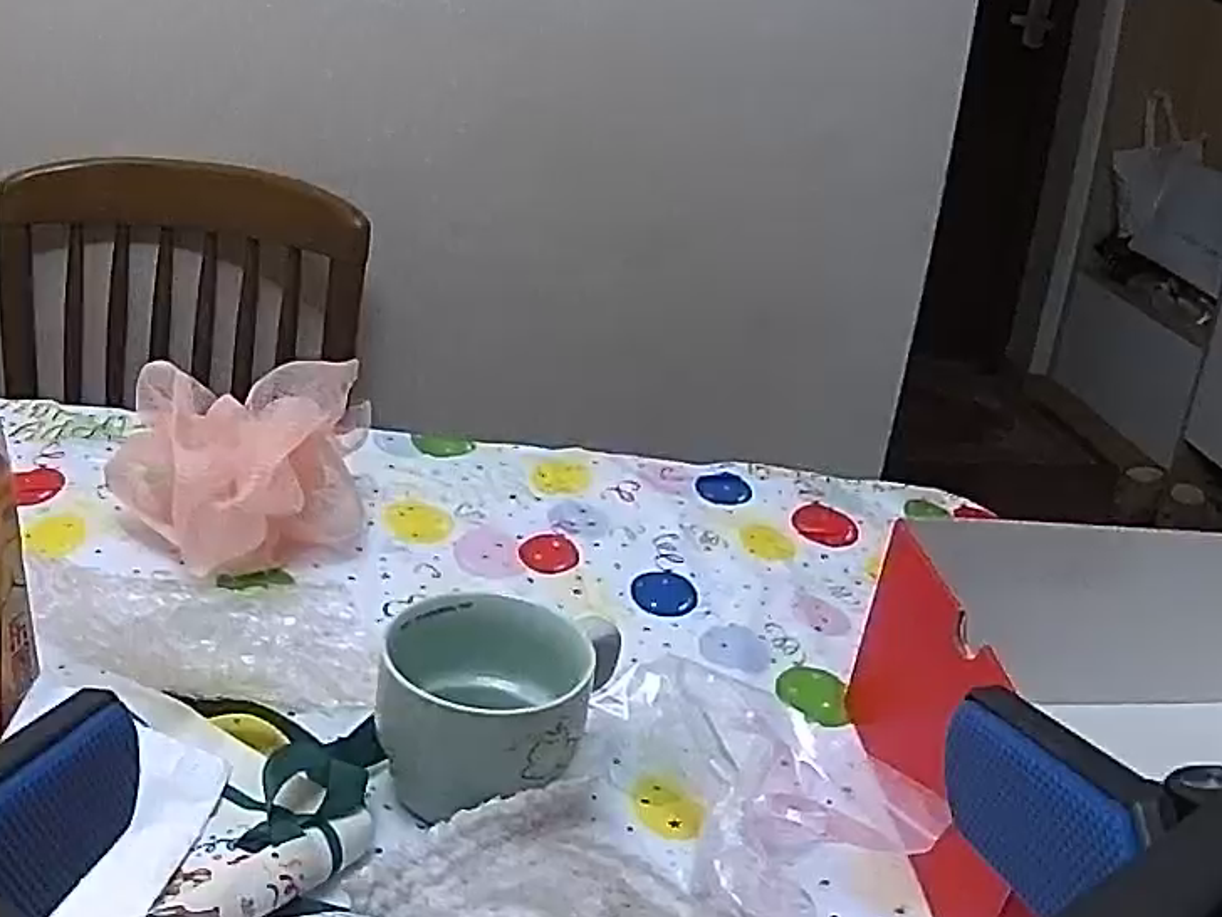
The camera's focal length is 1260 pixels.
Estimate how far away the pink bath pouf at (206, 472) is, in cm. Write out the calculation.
Real size ~ 13.5 cm
Edges: (106, 475), (352, 470)
Size in pixels = sqrt((352 - 106)**2 + (475 - 470)**2) = 246 px
Depth = focal length * real size / size in pixels = 1260 * 13.5 / 246 = 69.1 cm
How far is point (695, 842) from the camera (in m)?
0.51
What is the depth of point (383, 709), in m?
0.49
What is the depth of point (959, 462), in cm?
281.7
